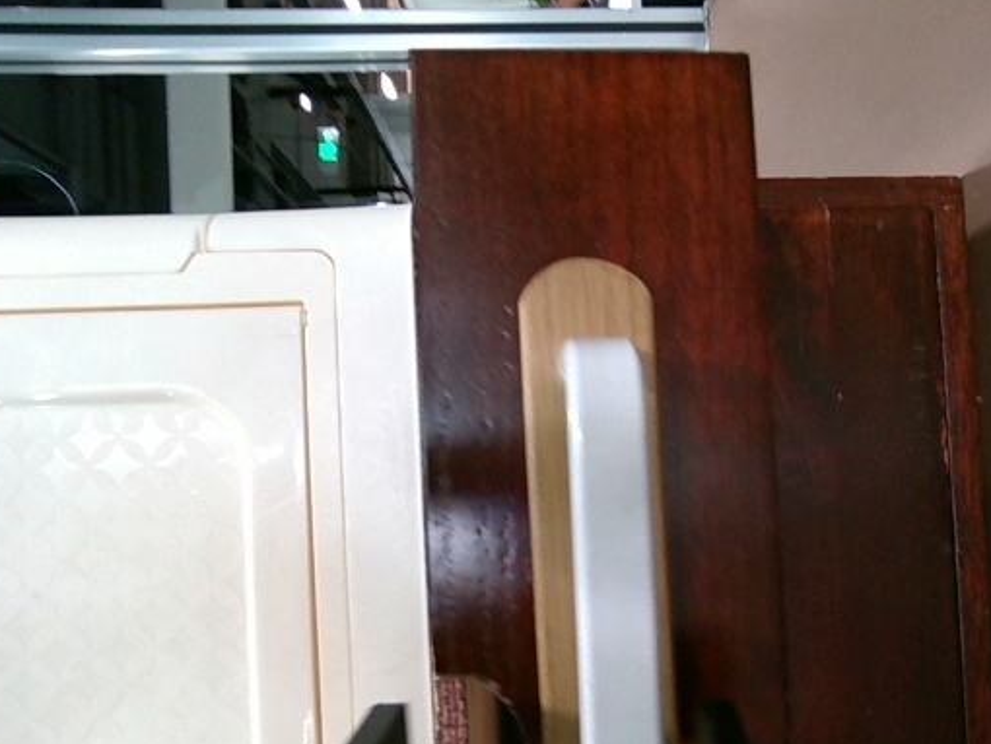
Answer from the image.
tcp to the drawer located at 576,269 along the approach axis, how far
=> about 0.014 meters
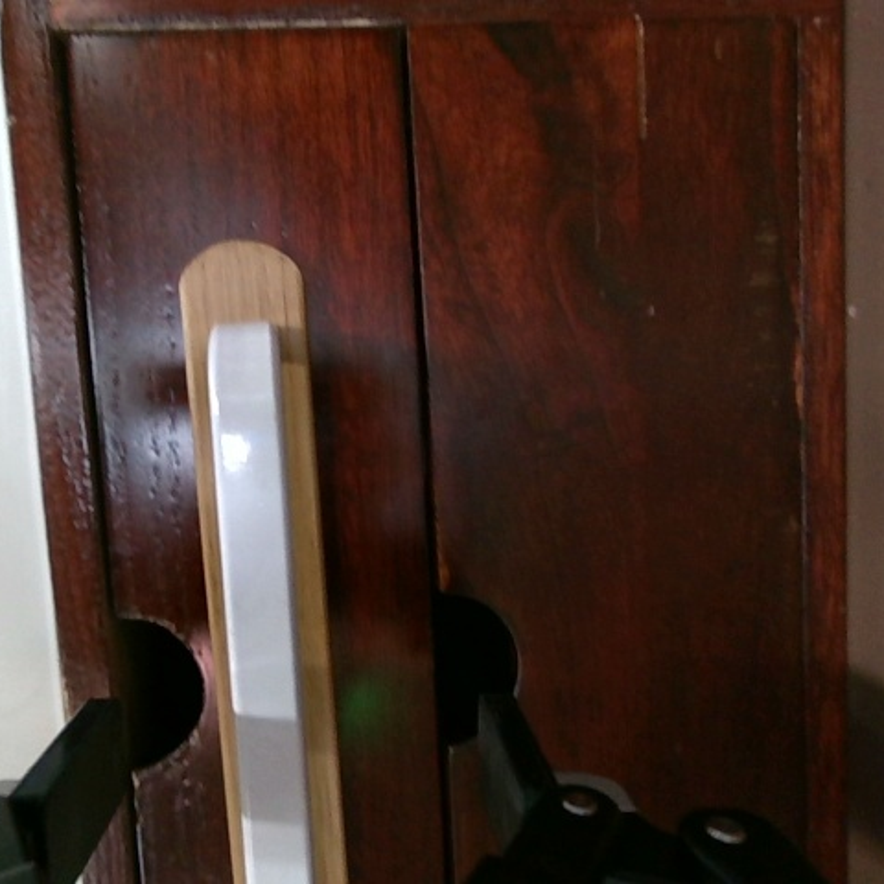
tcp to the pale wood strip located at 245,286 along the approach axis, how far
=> about 0.017 meters
